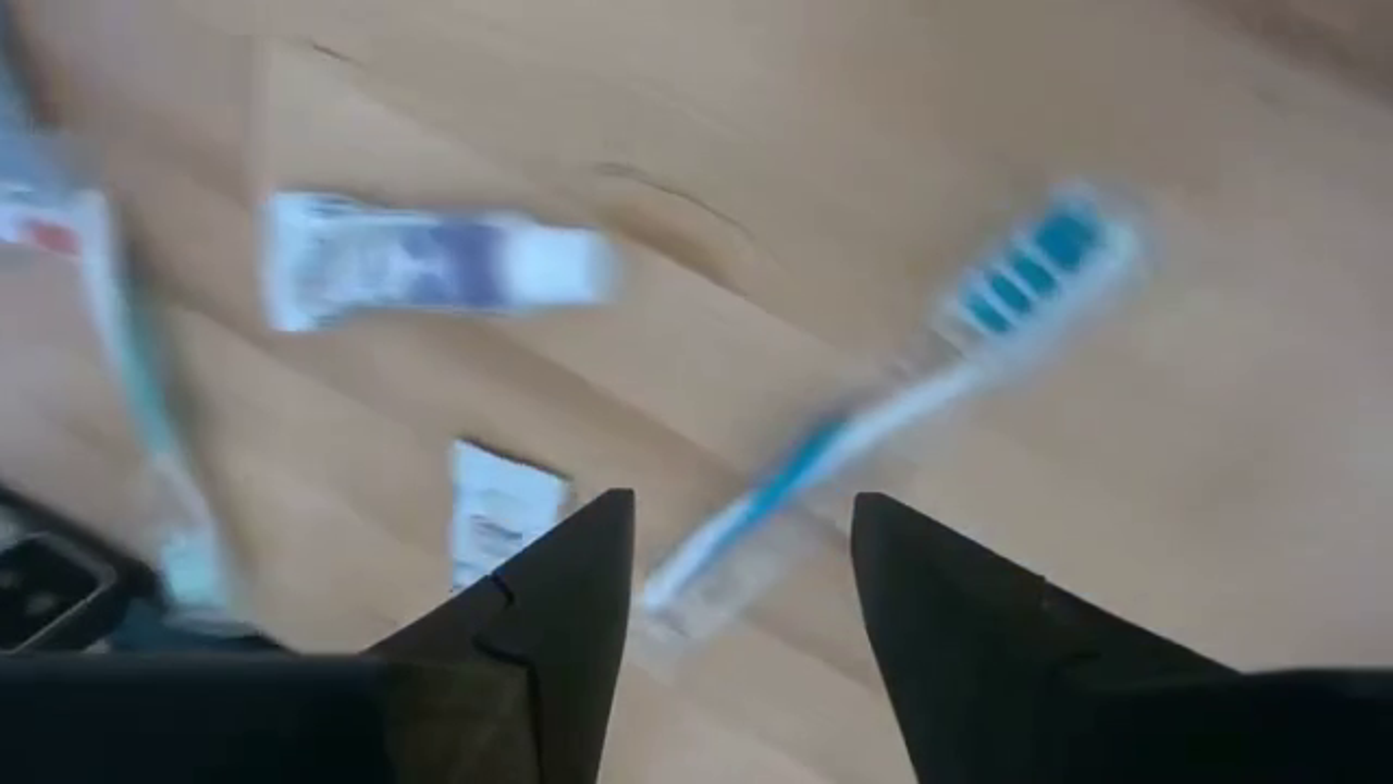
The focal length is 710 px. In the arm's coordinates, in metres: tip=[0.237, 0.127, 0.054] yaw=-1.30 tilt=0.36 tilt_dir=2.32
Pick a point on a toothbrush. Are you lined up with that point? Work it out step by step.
Toothbrush: at (873, 436)
Going straight down, the gripper lands at: (828, 341)
Error right in the picture ≈ 0.013 m
Error up in the picture ≈ -0.019 m
Picture right, in the arm's axes = (cos(yaw), sin(yaw)) = (cos(-1.30), sin(-1.30)) = (0.267, -0.964)
Picture up, in the arm's axes = (-sin(yaw), cos(yaw)) = (0.964, 0.267)
Move = error right × picture right + error up × picture up = 0.013 × (0.267, -0.964) + (-0.019) × (0.964, 0.267) = (-0.015, -0.018) m
Goal = tip + move = (0.237, 0.127) + (-0.015, -0.018) = (0.222, 0.109) m
Length of the move = √((-0.015)² + (-0.018)²) = 0.023 m
Lined up (within 0.02 m)? 0.023 ≥ 0.02, so no
